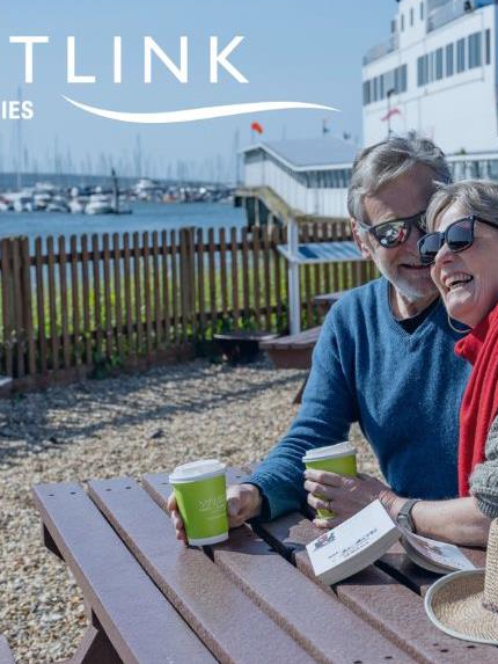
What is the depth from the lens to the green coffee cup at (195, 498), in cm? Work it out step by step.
Edges: (200, 459), (200, 547)
True size parallel to the image plane ≈ 18.0 cm
Size in the image = 547 - 459 = 88 px
Focal length ≈ 1330 px
Depth = focal length × true size / size in the image = 1330 × 18.0 / 88 = 272.0 cm
